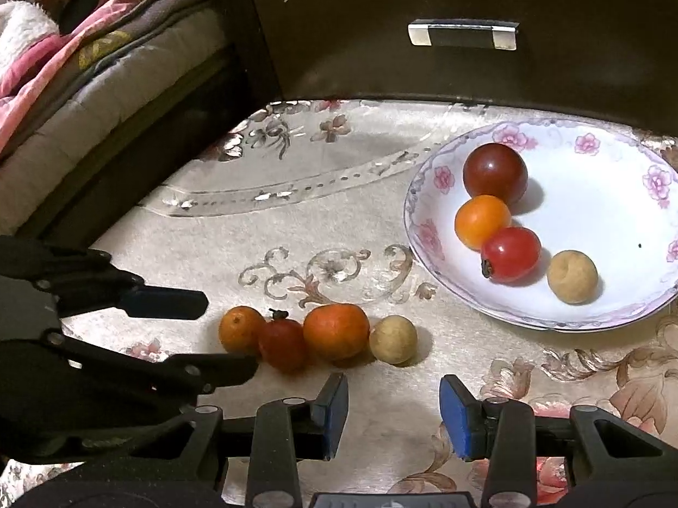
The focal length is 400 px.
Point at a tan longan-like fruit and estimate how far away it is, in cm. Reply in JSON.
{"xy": [572, 276], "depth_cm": 18.5}
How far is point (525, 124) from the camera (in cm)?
26.4
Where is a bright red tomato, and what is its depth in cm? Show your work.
Position in the image: (511, 255)
Endpoints: (481, 257), (541, 252)
Apparent size = sqrt((541 - 481)**2 + (257 - 252)**2) = 60 px
Real size ~ 3.1 cm
Depth = focal length * real size / apparent size = 400 * 3.1 / 60 = 20.7 cm
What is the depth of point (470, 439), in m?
0.093
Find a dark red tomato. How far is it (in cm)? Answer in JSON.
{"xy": [495, 173], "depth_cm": 22.5}
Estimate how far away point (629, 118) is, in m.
0.262
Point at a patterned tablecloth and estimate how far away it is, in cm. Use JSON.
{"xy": [665, 392], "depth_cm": 16.0}
